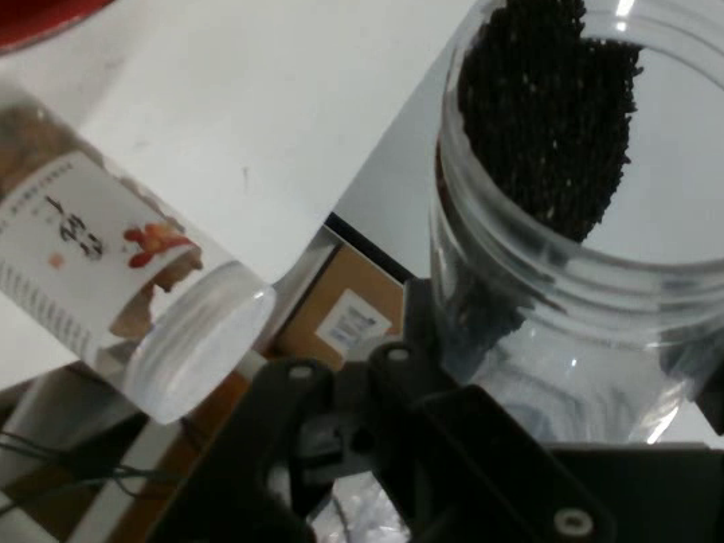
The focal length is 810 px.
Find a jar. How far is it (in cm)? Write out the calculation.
Pixel: (97, 260)
Edges: (38, 322), (144, 188)
Span in pixels = √((144 − 38)² + (322 − 188)²) = 171 px
True span ≈ 6.2 cm
Distance = focal length × true span / span in pixels = 810 × 6.2 / 171 = 29.4 cm
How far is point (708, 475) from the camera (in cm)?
11.1
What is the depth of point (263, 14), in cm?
43.4
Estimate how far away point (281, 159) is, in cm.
59.9
